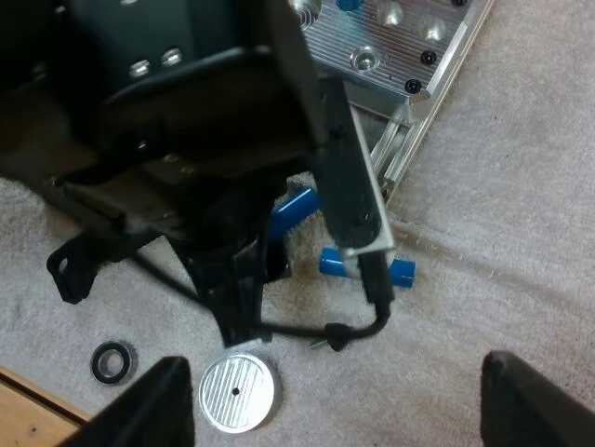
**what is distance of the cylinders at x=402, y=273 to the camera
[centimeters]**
37.8

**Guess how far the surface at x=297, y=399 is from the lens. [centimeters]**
38.3

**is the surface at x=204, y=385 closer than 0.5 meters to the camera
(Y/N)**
Y

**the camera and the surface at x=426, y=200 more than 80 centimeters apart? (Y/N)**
N

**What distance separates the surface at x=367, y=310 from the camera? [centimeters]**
39.0

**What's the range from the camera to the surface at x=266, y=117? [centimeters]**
18.6

